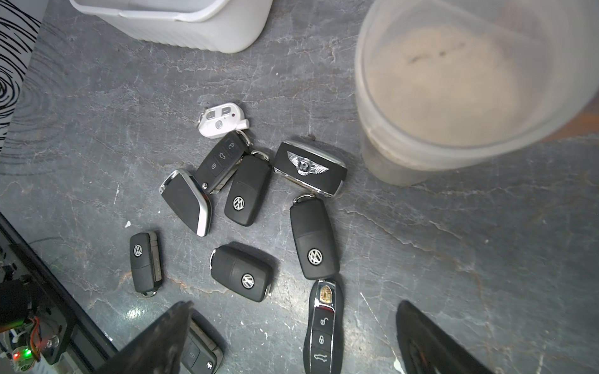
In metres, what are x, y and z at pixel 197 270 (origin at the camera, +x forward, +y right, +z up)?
(0.234, -0.114, -0.088)

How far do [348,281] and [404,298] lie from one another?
0.145 ft

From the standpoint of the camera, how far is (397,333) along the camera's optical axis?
3.80 inches

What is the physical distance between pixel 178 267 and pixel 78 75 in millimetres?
343

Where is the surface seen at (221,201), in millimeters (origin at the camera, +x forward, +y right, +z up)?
(231, -86, -15)

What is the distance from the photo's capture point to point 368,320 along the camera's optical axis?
18.0 centimetres

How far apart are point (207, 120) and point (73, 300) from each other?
318 millimetres

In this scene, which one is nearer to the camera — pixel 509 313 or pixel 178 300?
pixel 509 313

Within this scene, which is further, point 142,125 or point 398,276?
point 142,125

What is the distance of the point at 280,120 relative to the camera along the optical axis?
21.6 cm

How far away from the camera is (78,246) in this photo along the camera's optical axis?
299mm

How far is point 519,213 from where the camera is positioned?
15.6 cm

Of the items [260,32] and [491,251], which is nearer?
[491,251]

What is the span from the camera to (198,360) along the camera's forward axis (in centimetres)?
20.7

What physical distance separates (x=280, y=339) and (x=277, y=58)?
26.0 centimetres

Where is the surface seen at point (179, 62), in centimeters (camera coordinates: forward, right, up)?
(26.3, -15.3, 14.7)

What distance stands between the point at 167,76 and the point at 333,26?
21.2cm

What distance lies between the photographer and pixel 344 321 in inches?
7.32

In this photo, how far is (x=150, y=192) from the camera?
263mm

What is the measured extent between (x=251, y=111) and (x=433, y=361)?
223mm

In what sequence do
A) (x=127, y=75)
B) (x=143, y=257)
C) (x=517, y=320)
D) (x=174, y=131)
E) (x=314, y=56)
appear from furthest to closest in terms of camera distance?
1. (x=127, y=75)
2. (x=174, y=131)
3. (x=143, y=257)
4. (x=314, y=56)
5. (x=517, y=320)

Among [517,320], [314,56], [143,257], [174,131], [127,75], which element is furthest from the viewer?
[127,75]

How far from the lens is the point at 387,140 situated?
0.076m
